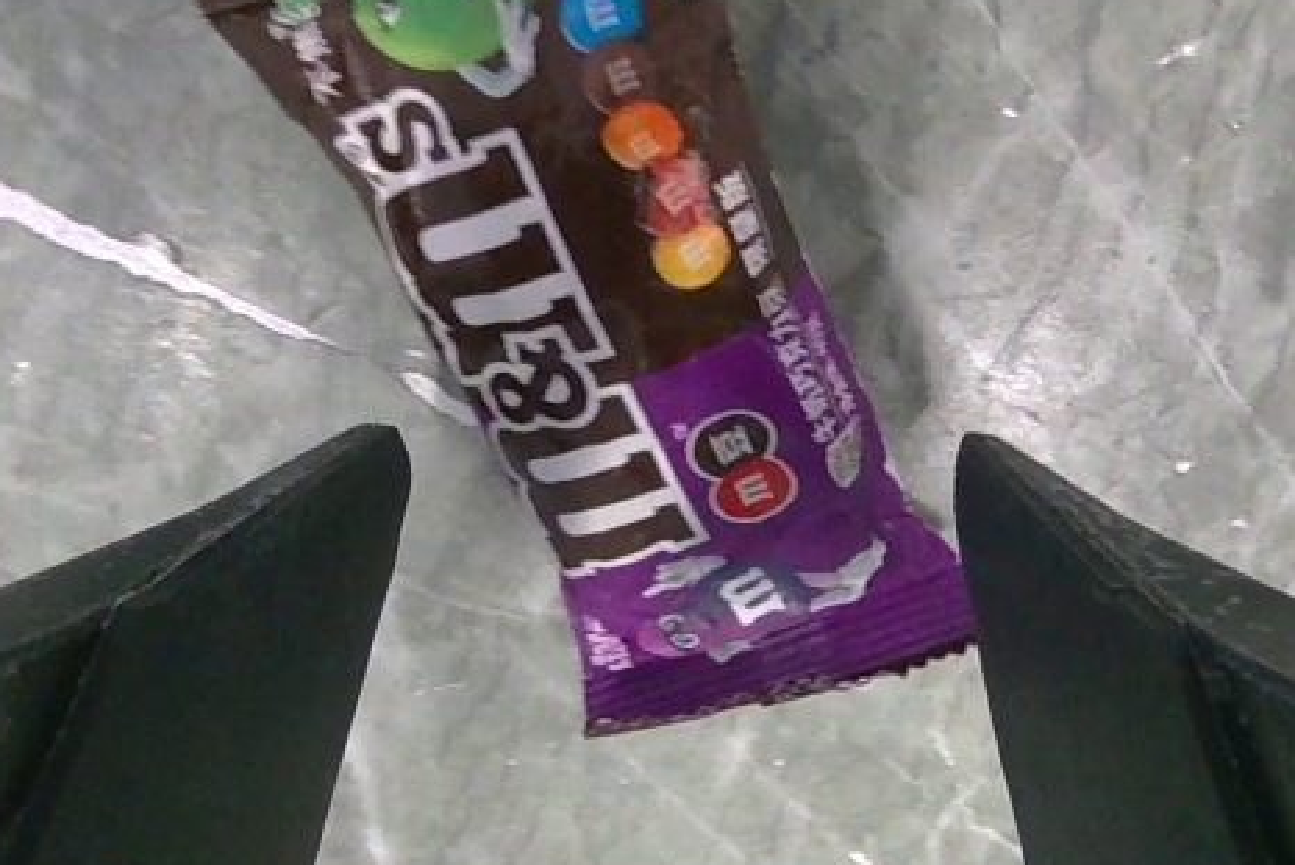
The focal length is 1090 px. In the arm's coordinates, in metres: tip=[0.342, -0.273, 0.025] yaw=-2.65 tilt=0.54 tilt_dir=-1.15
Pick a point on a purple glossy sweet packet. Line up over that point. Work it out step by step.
Purple glossy sweet packet: pixel (515, 73)
Spot straight below the gripper: (729, 461)
Gap right in the image ≈ -0.024 m
Gap up in the image ≈ 0.053 m
Image right, in the arm's axes = (cos(yaw), sin(yaw)) = (cos(-2.65), sin(-2.65)) = (-0.882, -0.472)
Image up, in the arm's axes = (-sin(yaw), cos(yaw)) = (0.472, -0.882)
Move = gap right × image right + gap up × image up = -0.024 × (-0.882, -0.472) + 0.053 × (0.472, -0.882) = (0.046, -0.035) m
Goal = tip + move = (0.342, -0.273) + (0.046, -0.035) = (0.388, -0.308) m
Length of the move = √(0.046² + (-0.035)²) = 0.058 m
Lined up before moving (within 0.02 m)? 0.058 ≥ 0.02, so no
